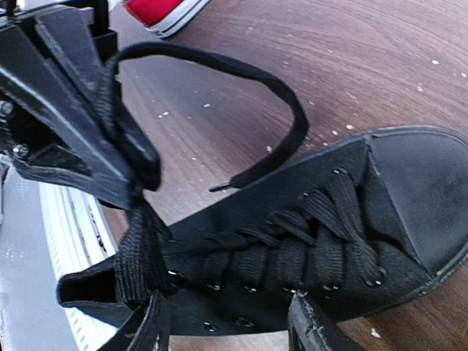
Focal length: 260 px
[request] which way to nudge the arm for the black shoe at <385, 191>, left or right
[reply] Right
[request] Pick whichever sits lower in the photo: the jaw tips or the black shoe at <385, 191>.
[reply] The jaw tips
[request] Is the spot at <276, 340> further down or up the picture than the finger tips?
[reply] Down
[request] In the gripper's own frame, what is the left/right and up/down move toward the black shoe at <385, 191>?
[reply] 6.2 centimeters right and 4.1 centimeters up
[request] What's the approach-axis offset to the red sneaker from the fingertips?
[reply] 25.3 centimeters
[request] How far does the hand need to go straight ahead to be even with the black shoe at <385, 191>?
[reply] 1.6 centimeters
